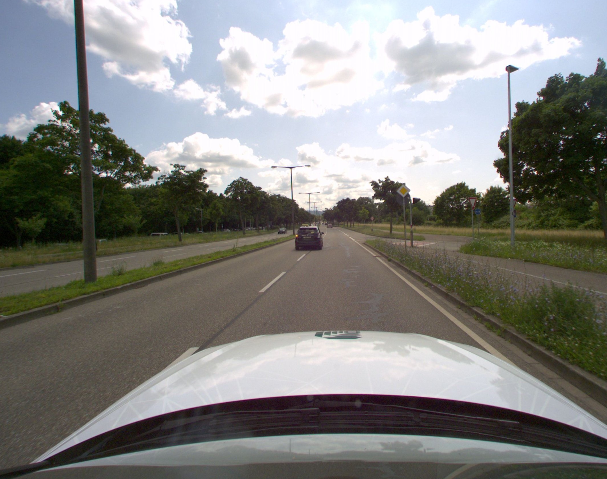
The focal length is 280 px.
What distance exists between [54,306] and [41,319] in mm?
362

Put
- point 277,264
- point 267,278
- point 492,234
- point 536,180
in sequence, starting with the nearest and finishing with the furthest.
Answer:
point 267,278 → point 277,264 → point 536,180 → point 492,234

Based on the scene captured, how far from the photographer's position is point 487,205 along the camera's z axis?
56.4 meters

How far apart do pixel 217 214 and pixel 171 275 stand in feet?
121

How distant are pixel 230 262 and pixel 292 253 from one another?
4148mm

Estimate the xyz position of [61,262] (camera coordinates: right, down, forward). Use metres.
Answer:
(-15.01, 1.34, 19.33)

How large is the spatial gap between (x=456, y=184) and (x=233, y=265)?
6854 centimetres

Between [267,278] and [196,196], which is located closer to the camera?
[267,278]

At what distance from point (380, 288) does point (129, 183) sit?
87.6ft

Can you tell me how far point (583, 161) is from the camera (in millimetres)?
15708

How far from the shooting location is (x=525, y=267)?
7553 millimetres

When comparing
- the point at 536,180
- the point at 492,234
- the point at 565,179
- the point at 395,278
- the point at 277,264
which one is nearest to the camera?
the point at 395,278

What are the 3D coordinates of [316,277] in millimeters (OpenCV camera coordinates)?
(429, 1139, 8532)

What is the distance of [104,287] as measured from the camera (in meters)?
7.09

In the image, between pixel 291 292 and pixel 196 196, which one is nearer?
pixel 291 292

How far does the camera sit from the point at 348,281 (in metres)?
7.66

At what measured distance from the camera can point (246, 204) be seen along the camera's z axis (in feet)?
199

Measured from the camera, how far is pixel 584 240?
16489mm

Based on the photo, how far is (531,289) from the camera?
361cm

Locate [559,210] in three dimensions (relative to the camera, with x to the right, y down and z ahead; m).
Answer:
(44.66, -4.94, 43.59)

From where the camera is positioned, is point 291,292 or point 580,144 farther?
point 580,144

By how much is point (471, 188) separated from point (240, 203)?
53185 mm

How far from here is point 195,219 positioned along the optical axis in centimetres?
7898
